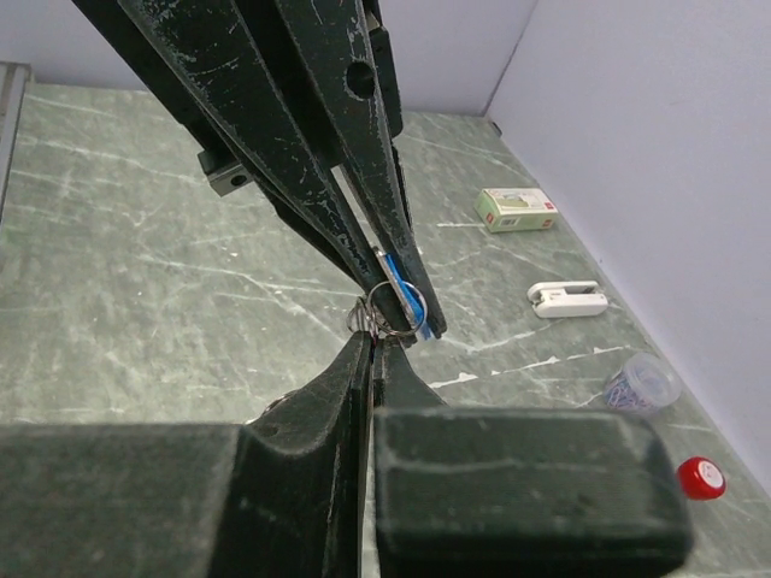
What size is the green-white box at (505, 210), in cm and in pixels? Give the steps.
True span ~ 12.0 cm
Edge pixels: (476, 210), (557, 210)
Span in the image = 557 - 476 = 81 px
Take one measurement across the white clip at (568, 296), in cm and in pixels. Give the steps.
True span ~ 4.3 cm
Edge pixels: (568, 282), (568, 316)
Span in the image = 316 - 282 = 34 px
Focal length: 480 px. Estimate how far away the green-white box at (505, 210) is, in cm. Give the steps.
Depth = focal length * true span / span in the image = 480 * 12.0 / 81 = 71.1 cm
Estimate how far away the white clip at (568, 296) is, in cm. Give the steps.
Depth = focal length * true span / span in the image = 480 * 4.3 / 34 = 60.7 cm
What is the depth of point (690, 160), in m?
0.578
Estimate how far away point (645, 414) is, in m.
0.508
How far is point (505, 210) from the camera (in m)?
0.651
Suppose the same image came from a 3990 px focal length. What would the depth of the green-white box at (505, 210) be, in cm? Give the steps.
Depth = focal length * true span / span in the image = 3990 * 12.0 / 81 = 591.1 cm
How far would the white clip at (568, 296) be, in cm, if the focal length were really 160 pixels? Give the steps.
Depth = focal length * true span / span in the image = 160 * 4.3 / 34 = 20.2 cm
